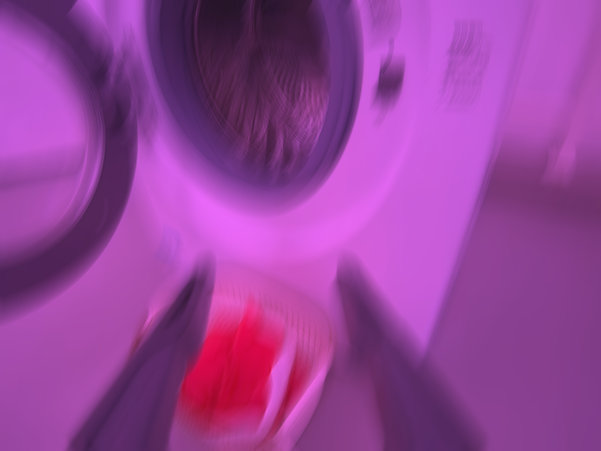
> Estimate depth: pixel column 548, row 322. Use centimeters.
65.3 cm
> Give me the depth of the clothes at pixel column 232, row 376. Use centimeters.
44.7 cm
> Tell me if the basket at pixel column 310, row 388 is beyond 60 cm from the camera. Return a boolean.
false
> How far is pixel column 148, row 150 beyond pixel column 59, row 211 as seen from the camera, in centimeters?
8.8 cm
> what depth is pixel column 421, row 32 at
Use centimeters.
27.1 cm
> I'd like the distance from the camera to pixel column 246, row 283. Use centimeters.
57.1 cm
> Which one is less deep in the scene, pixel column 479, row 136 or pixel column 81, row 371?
pixel column 479, row 136
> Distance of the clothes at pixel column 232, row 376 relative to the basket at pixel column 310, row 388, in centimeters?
13.4 cm
